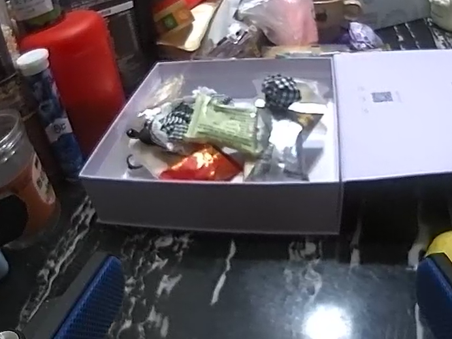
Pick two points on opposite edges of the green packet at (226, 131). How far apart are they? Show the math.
Physical size ≈ 4.6 cm
Edges: (223, 147), (234, 104)
Size in the image = sqrt((234 - 223)^2 + (147 - 104)^2) = 44 px
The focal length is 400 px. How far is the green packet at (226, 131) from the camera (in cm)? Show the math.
Distance from the camera = focal length * physical size / size in the image = 400 * 4.6 / 44 = 41.8 cm
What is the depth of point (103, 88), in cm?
41.2
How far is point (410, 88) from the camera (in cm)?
37.7
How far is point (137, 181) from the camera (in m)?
0.314
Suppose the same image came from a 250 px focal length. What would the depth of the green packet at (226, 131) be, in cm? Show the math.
Distance from the camera = focal length * physical size / size in the image = 250 * 4.6 / 44 = 26.1 cm
